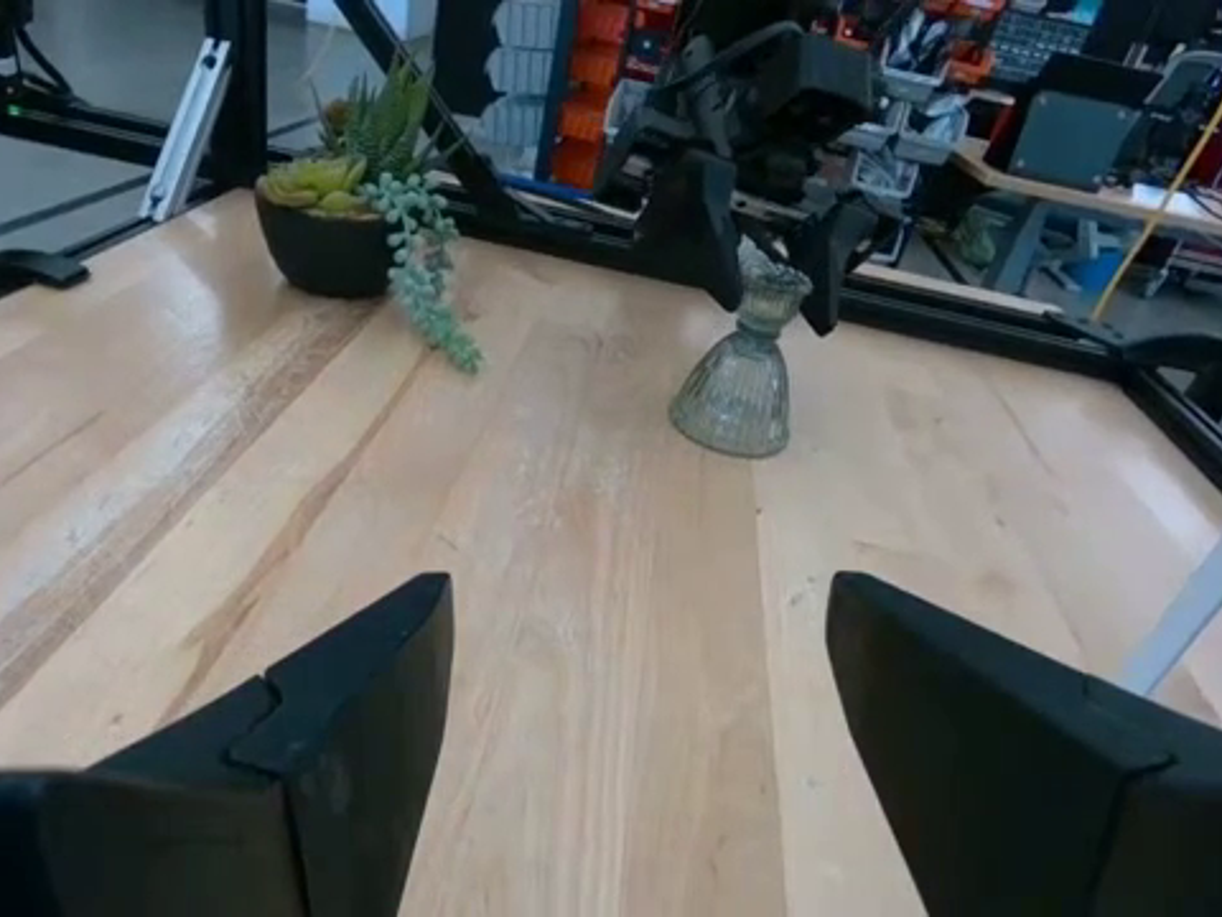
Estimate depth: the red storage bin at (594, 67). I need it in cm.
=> 247.2 cm.
